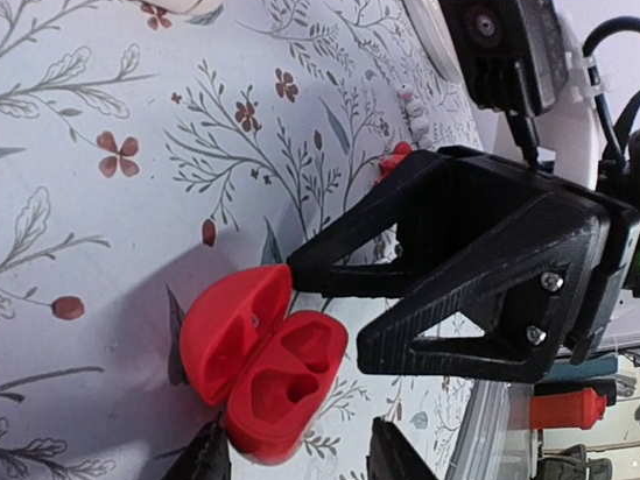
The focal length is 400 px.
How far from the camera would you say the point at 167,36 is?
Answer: The point at 167,36 sits about 11 centimeters away.
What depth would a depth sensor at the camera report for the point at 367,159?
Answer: Roughly 22 centimeters.
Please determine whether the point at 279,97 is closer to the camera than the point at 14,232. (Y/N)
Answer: N.
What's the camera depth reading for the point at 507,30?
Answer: Approximately 10 centimeters.
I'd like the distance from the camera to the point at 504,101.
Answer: The point at 504,101 sits about 12 centimeters away.
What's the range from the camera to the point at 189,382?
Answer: About 10 centimeters.
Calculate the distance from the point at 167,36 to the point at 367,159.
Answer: Around 13 centimeters.
